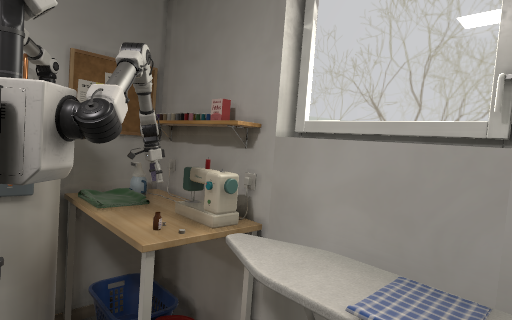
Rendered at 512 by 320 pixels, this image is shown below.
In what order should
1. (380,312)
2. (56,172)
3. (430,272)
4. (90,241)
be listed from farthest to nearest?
(90,241), (430,272), (56,172), (380,312)

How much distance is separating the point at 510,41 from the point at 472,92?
341.9cm

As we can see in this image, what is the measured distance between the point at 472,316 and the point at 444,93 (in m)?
3.974

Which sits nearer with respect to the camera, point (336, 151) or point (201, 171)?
point (336, 151)

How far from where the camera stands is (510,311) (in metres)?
0.867

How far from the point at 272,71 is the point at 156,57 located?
114.7cm

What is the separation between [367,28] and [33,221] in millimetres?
4888

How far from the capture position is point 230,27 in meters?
1.776

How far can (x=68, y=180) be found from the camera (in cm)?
196.3

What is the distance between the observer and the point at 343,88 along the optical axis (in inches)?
199.33

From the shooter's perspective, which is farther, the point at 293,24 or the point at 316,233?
the point at 293,24

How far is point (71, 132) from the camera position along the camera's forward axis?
85.1 cm

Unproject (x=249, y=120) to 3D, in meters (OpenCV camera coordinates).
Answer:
(-0.034, -0.208, 1.648)

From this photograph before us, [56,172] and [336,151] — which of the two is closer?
[56,172]

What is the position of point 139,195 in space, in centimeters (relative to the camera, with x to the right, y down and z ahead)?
(-69.5, 21.2, 186.5)

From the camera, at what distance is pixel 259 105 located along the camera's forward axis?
5.235 ft

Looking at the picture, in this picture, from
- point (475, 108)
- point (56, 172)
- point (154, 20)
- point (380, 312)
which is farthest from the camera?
point (475, 108)

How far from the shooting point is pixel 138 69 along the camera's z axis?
107.9 cm

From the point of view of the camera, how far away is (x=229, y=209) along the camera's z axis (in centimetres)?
145.8

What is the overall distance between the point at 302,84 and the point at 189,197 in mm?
1043

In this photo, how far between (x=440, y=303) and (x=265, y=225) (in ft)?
2.812

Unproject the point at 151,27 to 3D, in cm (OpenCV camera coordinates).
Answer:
(-74.8, -94.9, 223.9)

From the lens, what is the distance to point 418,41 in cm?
425.5
